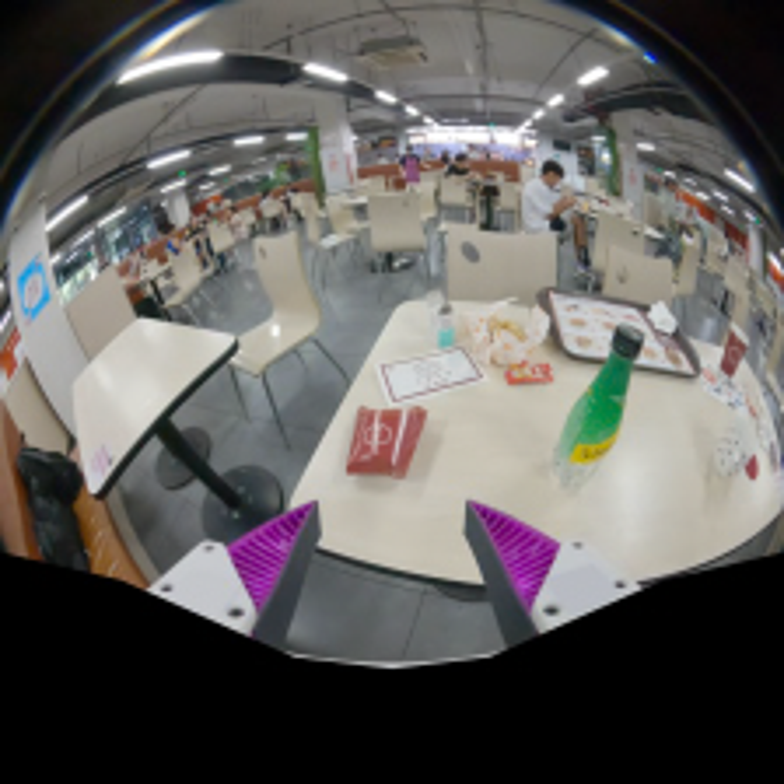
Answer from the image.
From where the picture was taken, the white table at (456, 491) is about thirty-five centimetres away.
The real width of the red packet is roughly nine centimetres.
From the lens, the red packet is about thirty-eight centimetres away.
